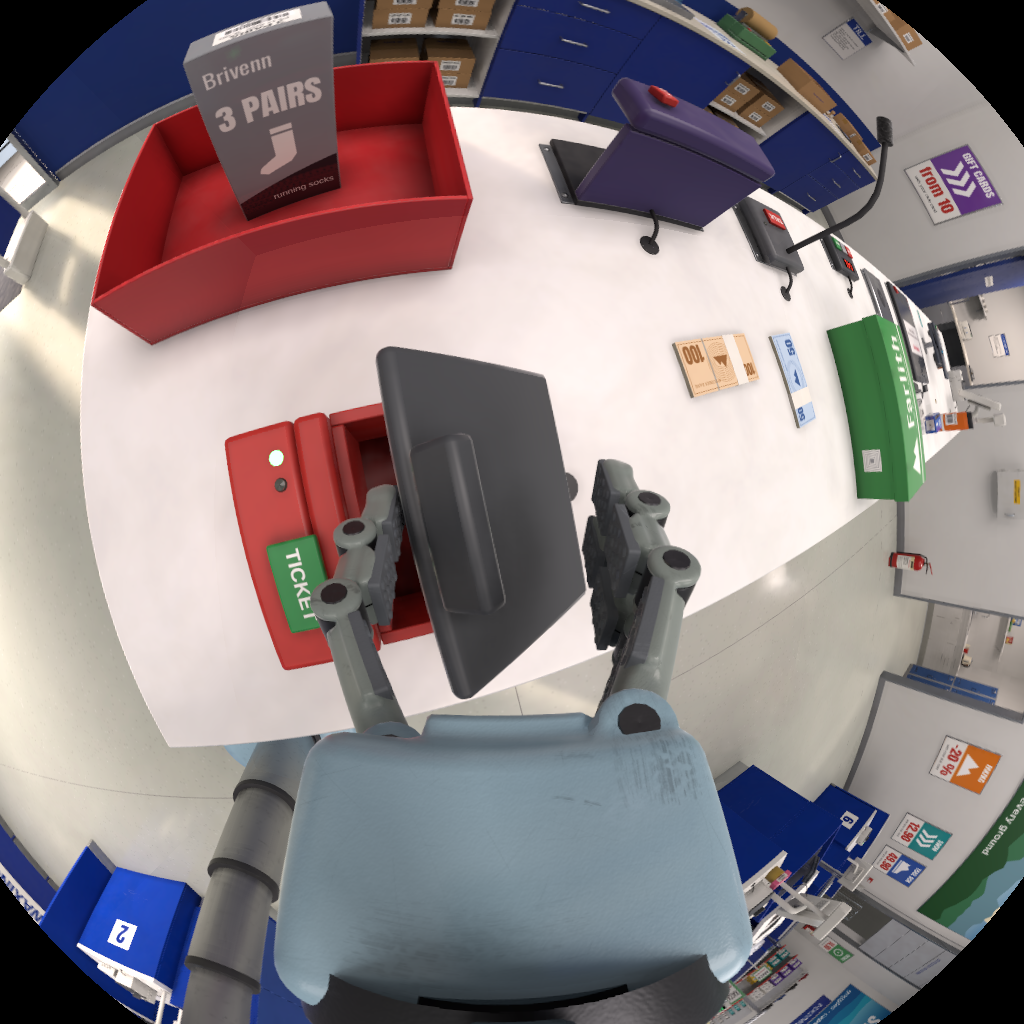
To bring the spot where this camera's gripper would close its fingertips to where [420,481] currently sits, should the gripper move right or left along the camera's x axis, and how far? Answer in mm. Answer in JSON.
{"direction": "left", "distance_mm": 25}

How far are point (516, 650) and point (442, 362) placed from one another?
12.9 centimetres

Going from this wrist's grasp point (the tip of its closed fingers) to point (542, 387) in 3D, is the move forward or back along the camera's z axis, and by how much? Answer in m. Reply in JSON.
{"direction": "forward", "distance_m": 0.067}

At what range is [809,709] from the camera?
6.576ft

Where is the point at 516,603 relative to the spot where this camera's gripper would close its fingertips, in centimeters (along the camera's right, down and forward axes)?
(0.8, 4.0, 2.2)

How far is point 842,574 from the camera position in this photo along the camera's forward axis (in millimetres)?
1987

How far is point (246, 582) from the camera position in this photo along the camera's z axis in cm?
25.7

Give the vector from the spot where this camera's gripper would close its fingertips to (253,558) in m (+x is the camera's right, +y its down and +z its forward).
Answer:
(-0.137, 0.025, 0.029)

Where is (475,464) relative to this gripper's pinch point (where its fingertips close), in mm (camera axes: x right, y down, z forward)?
(-6, -16, -25)

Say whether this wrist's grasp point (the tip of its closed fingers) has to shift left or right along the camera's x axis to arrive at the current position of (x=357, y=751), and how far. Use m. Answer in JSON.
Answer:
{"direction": "left", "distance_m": 0.017}

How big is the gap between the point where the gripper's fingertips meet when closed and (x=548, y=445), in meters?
0.079

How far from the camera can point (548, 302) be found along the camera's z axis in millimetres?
321

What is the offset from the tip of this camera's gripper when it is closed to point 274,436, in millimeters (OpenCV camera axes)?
(-123, -42, 30)

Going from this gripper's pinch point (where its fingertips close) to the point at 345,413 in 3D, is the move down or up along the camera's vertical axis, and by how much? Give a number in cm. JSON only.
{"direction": "up", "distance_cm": 5.7}

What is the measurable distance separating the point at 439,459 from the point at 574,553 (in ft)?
0.420

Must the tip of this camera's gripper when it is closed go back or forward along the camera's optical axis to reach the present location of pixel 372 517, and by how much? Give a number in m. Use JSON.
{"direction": "back", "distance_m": 0.022}

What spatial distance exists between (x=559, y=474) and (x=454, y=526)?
0.111 metres

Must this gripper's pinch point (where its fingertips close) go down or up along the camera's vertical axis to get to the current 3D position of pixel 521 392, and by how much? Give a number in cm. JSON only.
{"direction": "up", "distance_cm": 6.4}

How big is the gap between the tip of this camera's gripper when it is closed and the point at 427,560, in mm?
33

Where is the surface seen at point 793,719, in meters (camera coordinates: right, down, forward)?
(2.054, 1.514, 1.932)
